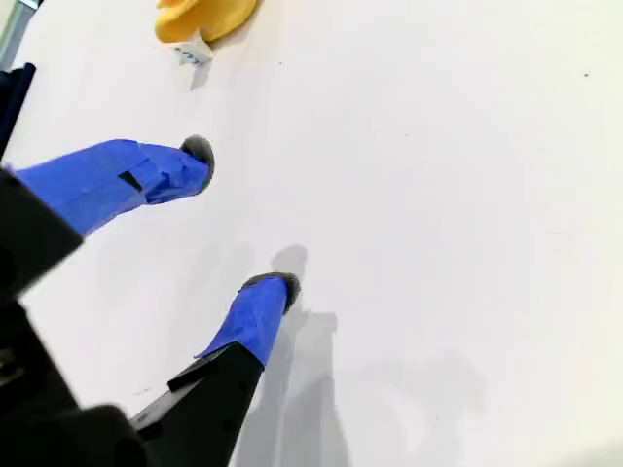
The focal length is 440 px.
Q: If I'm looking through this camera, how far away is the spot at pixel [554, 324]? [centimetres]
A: About 11.1 cm.
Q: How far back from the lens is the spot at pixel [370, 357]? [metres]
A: About 0.136 m.
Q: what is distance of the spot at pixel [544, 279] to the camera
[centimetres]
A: About 11.4 cm.
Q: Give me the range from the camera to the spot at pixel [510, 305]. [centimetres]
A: About 11.7 cm.
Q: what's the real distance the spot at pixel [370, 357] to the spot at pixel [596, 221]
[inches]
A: About 2.8 in.
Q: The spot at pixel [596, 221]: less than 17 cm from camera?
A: Yes.
